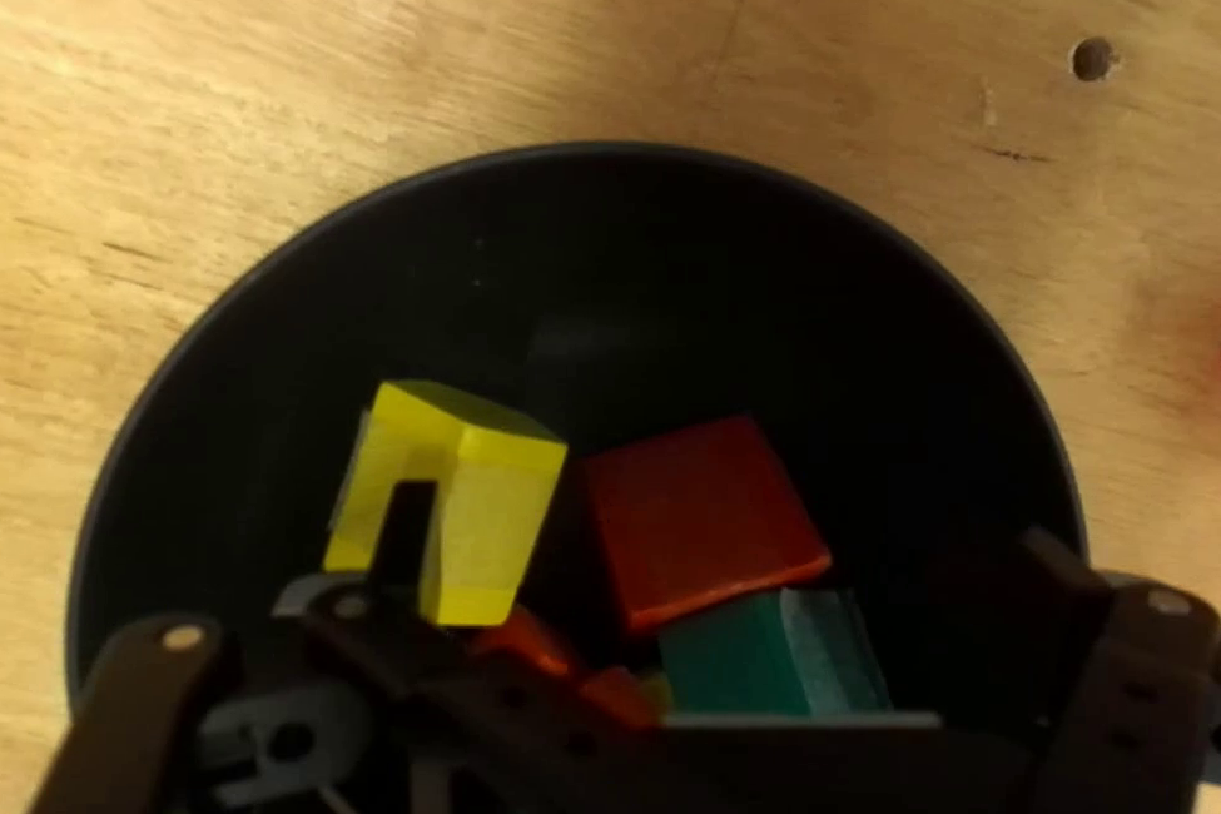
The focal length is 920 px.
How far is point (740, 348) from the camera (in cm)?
19.7
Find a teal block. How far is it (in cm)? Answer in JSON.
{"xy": [760, 658], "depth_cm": 17.7}
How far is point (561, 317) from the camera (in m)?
0.199
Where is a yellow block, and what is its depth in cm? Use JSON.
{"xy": [506, 515], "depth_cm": 17.3}
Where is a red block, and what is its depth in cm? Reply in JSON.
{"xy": [708, 522], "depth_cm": 19.0}
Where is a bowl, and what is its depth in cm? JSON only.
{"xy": [626, 272], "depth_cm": 18.5}
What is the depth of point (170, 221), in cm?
19.7
